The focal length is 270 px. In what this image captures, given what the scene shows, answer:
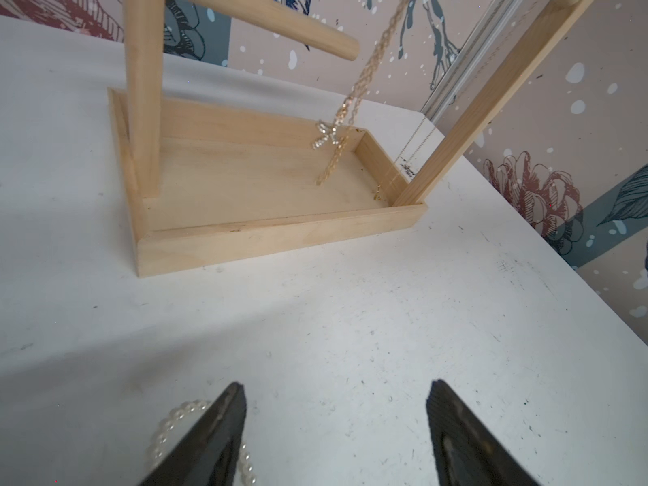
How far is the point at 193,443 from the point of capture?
0.070 meters

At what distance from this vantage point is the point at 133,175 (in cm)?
18.7

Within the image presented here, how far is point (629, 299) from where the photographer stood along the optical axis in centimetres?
51.5

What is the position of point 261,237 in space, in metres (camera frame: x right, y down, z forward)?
(-0.048, -0.004, 0.217)

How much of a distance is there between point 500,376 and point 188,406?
0.921 ft

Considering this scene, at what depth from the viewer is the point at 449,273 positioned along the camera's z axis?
0.340m

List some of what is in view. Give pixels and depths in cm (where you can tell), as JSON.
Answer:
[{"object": "light-wood jewelry display stand", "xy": [277, 239], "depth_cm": 23.0}, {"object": "pearl necklace", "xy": [172, 424]}, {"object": "gold chain necklace", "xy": [352, 100]}, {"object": "thin chain", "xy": [406, 145]}]

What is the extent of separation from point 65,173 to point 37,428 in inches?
6.28

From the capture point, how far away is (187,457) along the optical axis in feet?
0.216

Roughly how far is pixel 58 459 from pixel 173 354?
0.186 ft

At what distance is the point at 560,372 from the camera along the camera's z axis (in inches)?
12.37

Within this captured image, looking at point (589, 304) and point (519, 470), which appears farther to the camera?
point (589, 304)

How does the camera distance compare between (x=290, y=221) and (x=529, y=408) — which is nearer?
(x=290, y=221)

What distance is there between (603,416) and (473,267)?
20.2 cm

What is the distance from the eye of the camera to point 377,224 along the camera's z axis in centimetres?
30.5

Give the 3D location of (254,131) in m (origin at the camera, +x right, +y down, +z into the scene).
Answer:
(-0.078, -0.119, 0.311)

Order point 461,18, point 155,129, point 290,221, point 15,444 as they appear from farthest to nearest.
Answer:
point 461,18 > point 290,221 > point 155,129 > point 15,444

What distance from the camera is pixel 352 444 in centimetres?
18.0
